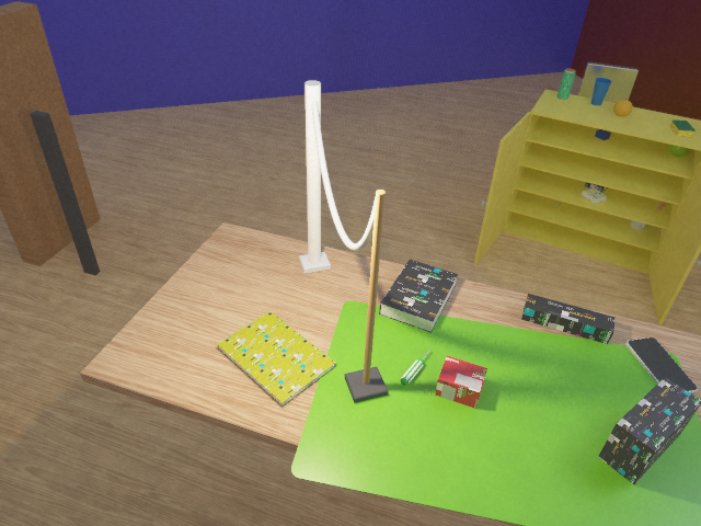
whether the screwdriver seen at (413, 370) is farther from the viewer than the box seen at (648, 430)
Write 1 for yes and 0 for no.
1
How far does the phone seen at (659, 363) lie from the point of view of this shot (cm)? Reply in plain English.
Roughly 109.9 cm.
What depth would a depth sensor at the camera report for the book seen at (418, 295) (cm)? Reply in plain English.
Maybe 119.8 cm.
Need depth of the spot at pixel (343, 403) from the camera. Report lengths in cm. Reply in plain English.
Looks like 100.9 cm.
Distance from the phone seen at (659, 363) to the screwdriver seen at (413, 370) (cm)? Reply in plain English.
They're about 49.5 cm apart.
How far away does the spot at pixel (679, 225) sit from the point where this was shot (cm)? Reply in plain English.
It's about 240.8 cm away.
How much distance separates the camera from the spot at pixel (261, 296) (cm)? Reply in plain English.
It's 123.1 cm away.
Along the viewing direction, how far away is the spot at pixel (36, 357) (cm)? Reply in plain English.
215.5 cm or so.
